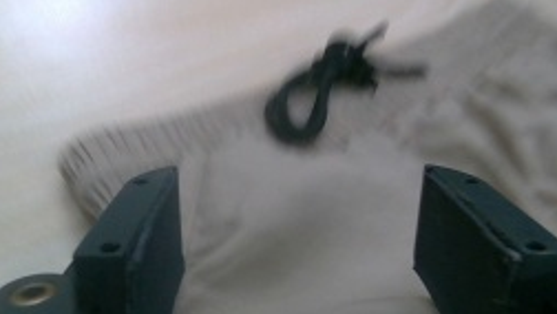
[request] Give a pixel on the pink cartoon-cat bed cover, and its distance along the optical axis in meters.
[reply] No pink cartoon-cat bed cover visible
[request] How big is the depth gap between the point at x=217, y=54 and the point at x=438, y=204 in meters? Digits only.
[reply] 0.172
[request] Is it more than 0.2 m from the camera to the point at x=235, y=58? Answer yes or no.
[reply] Yes
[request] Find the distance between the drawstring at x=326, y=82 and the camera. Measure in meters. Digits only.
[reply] 0.272
